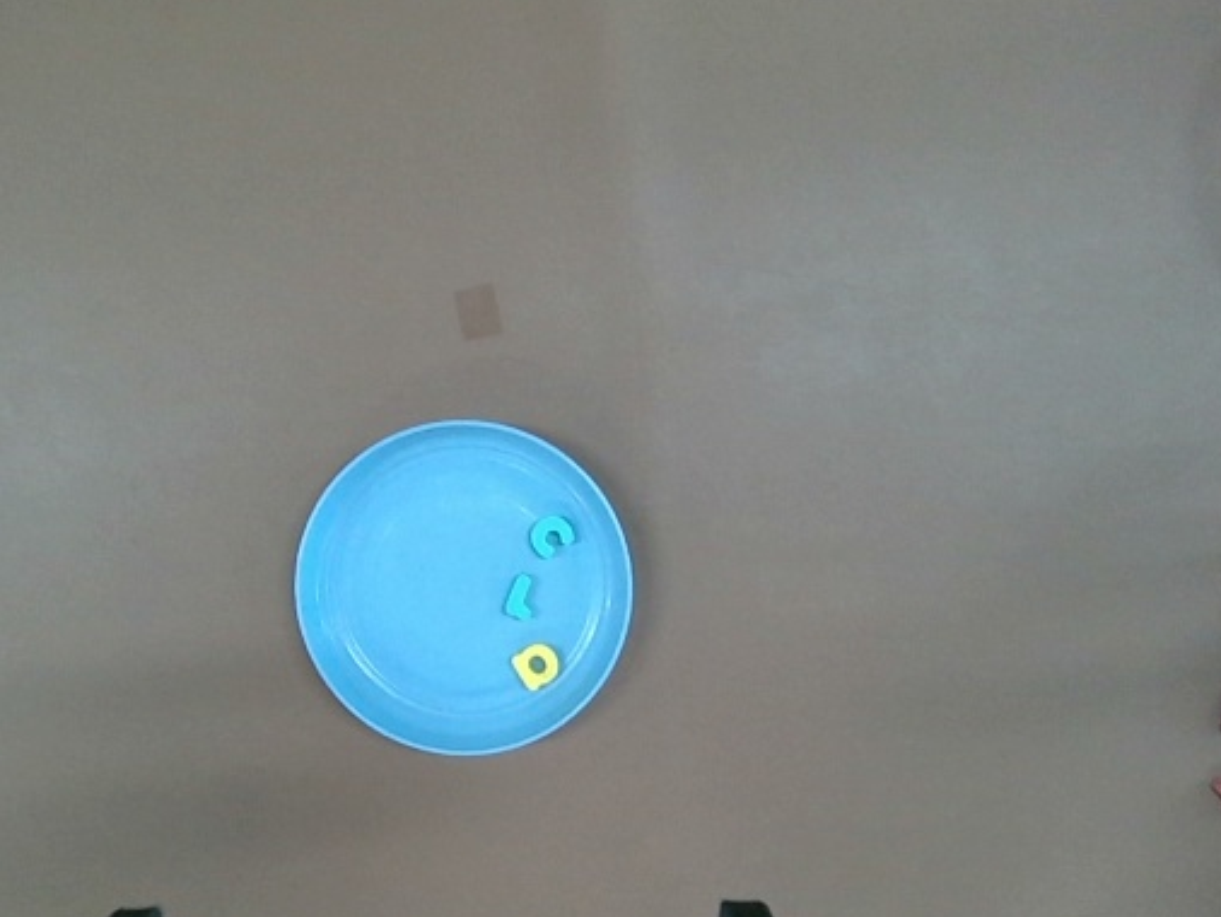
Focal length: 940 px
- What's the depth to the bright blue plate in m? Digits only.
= 0.561
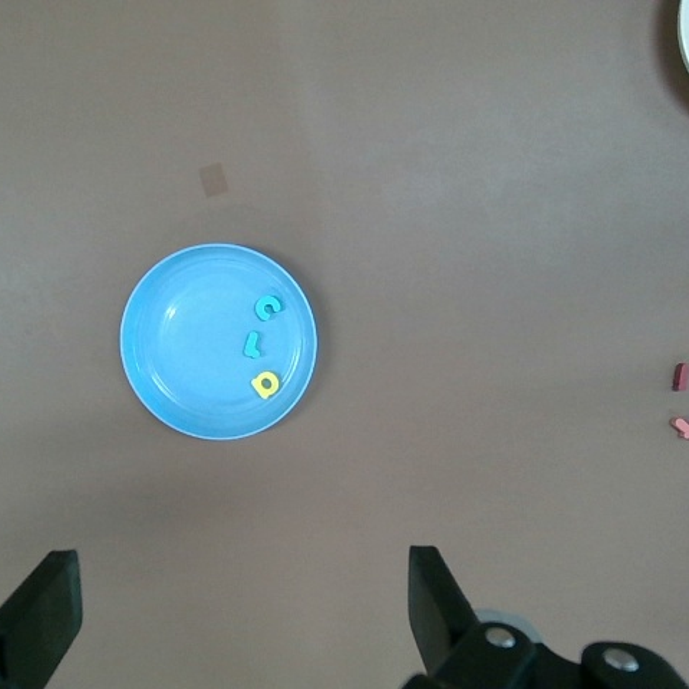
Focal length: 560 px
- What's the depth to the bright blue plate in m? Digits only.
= 0.569
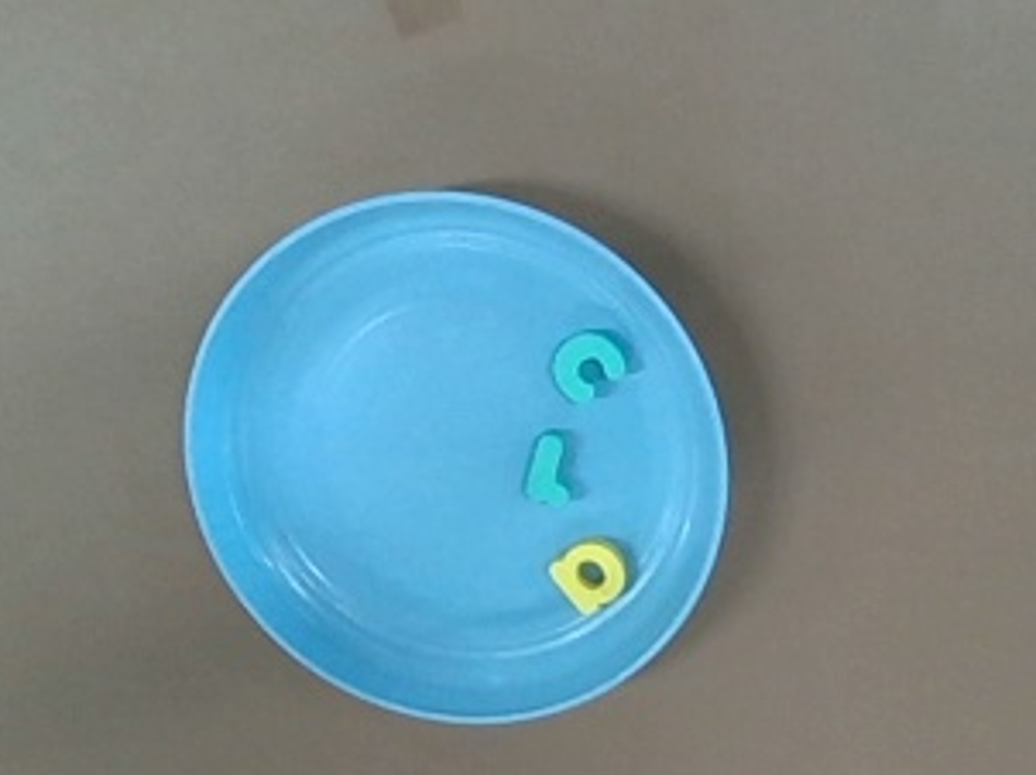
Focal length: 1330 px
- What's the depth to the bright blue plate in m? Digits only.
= 0.483
